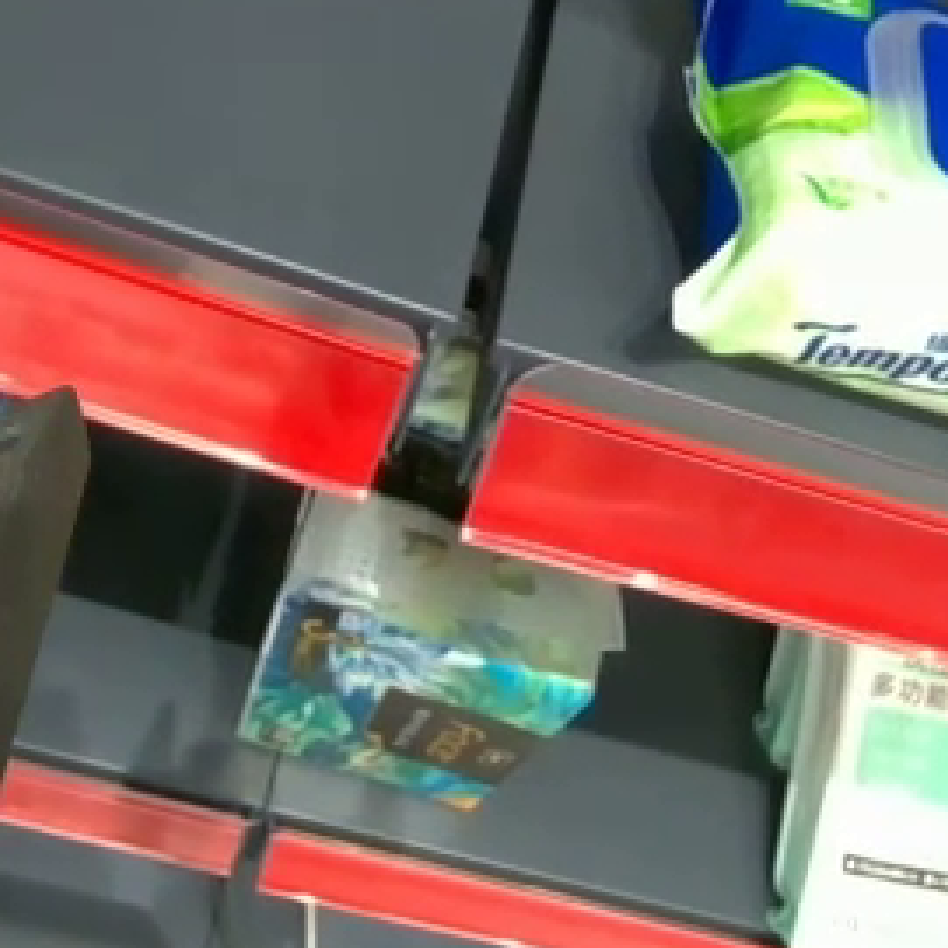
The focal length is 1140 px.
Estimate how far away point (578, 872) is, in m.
0.64
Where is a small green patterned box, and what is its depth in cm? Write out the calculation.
Pixel: (439, 641)
Endpoints: (277, 608), (585, 703)
Size in pixels = sqrt((585 - 277)^2 + (703 - 608)^2) = 322 px
Physical size ≈ 13.8 cm
Distance = focal length * physical size / size in pixels = 1140 * 13.8 / 322 = 48.9 cm
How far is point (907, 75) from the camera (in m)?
0.28
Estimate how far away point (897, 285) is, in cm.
25.5
